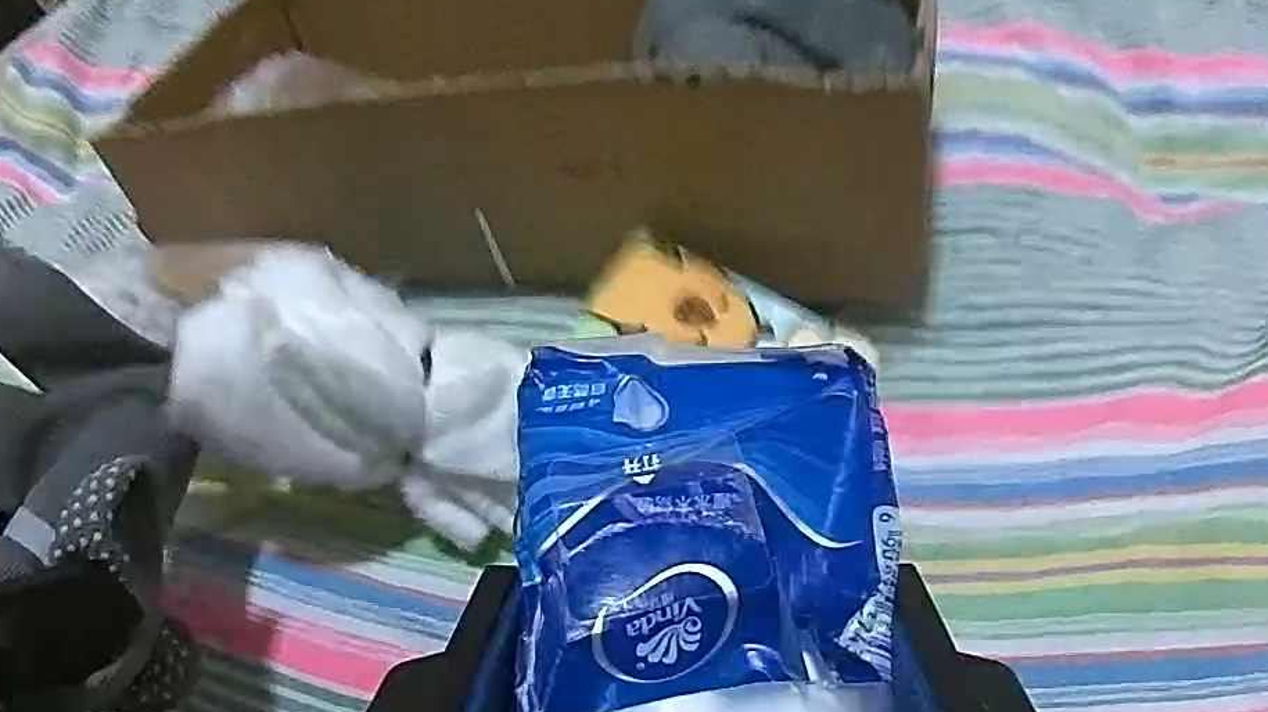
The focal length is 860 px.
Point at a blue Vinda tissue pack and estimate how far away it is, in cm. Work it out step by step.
Position in the image: (707, 502)
Edge pixels: (521, 577), (894, 585)
Apparent span = sqrt((894 - 521)**2 + (585 - 577)**2) = 373 px
Physical span ~ 4.8 cm
Depth = focal length * physical span / apparent span = 860 * 4.8 / 373 = 11.1 cm
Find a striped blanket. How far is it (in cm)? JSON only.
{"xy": [1261, 395], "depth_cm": 18.0}
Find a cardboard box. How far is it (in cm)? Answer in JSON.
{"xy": [499, 139], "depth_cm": 19.0}
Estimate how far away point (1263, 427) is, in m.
0.175
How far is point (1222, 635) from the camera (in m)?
0.152
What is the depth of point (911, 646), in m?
0.094
